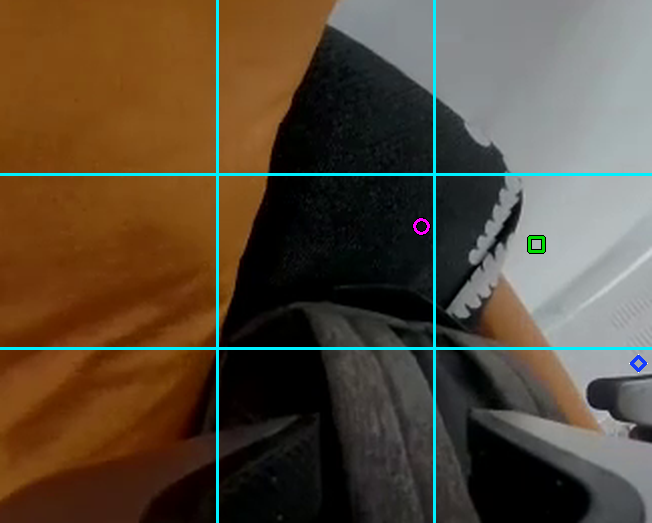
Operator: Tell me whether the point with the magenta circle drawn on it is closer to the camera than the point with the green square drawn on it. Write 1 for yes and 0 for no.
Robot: 1
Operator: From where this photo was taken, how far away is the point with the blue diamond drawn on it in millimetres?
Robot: In camera coordinates, the point with the blue diamond drawn on it has a depth of 515 mm.
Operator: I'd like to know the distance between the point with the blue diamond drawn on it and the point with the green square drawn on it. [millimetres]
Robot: As the crow flies, the point with the blue diamond drawn on it to the point with the green square drawn on it is 478 mm.
